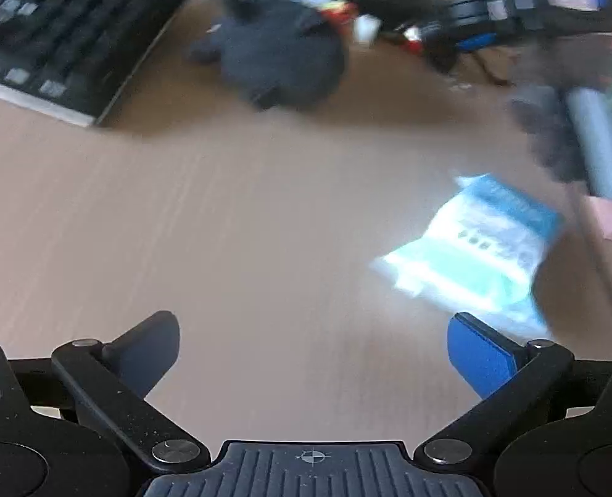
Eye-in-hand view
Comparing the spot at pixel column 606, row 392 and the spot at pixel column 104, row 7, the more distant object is the spot at pixel column 104, row 7.
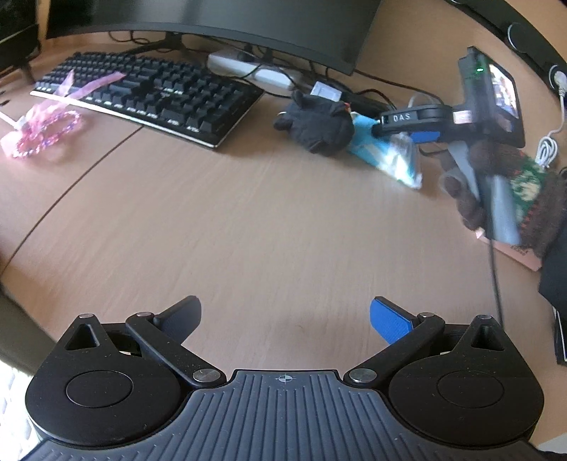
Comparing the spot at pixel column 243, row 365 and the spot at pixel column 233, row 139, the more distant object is the spot at pixel column 233, row 139.
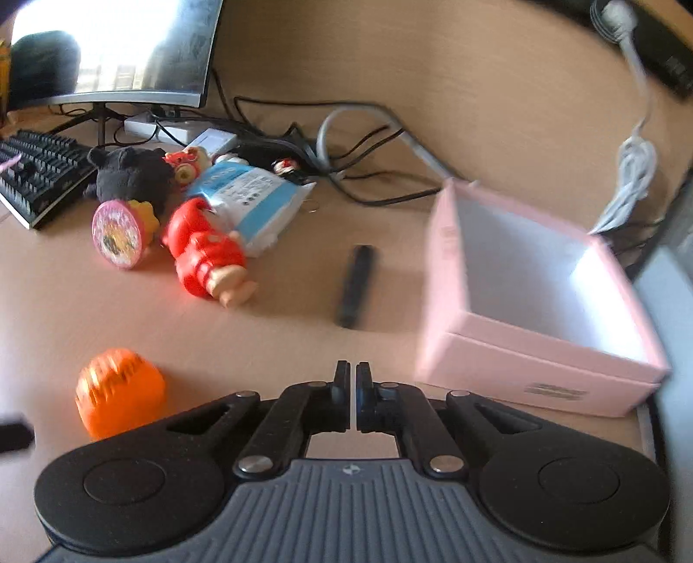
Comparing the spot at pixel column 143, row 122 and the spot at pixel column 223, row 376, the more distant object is the spot at pixel column 143, row 122.
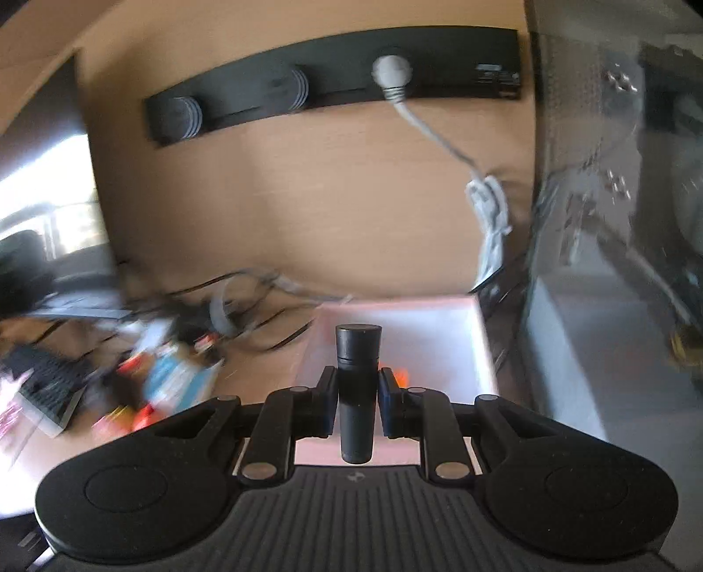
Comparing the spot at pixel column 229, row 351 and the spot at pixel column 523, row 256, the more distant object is the spot at pixel column 229, row 351.
